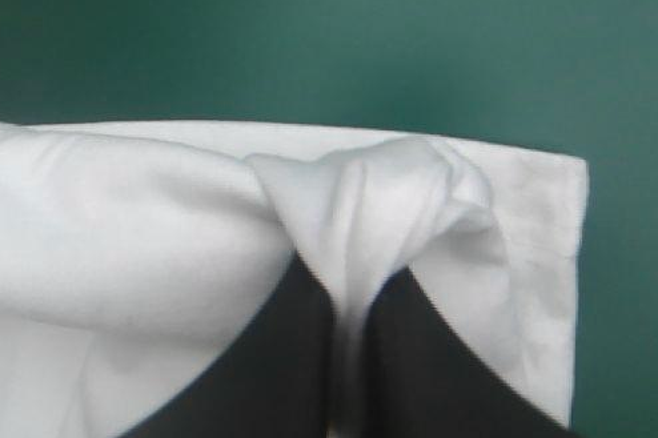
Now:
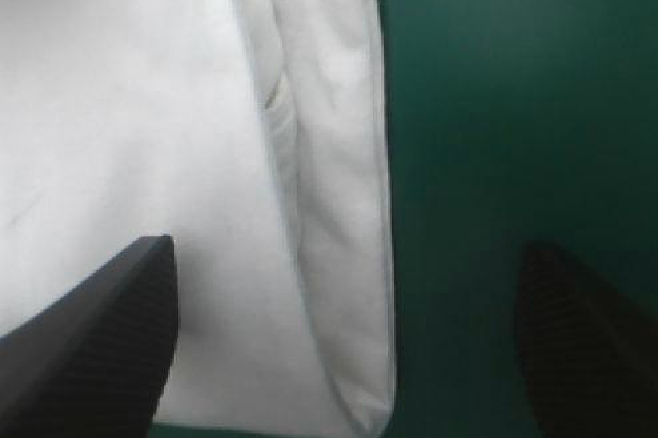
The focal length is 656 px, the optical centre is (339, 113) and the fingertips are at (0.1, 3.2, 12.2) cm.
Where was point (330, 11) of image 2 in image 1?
[546, 289]
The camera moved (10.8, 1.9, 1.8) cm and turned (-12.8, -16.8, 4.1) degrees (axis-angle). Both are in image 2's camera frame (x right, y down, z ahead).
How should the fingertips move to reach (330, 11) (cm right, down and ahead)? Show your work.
Match in image 1: (546, 289)
Lens distortion: small
With the camera's turn undone = (546, 289) rotated by (12.8, 16.8, -4.1) degrees = (784, 128)
Shift in x = 784 − 330 = 454 px
Pixels from centre = 784 − 339 = 445 px
Depth = (focal length × move right − pixels from centre × move ahead) / shift = (656 × 10.8 − 445 × 1.8) / 454 = (7084.8 − 801) / 454 = 6283.8 / 454 = 13.8 cm
Right of the camera = (x − centre x) × depth / focal length = (330 − 339) × 13.8 / 656 = -0.2 cm
Down from the camera = (y − centre y) × depth / focal length = (11 − 113) × 13.8 / 656 = -2.1 cm
Offset = (right, down, depth) − fingertips = (-0.2, -2.1, 13.8) − (0.1, 3.2, 12.2) = (-0.3, -5.3, 1.6) cm
Between the fingers? no
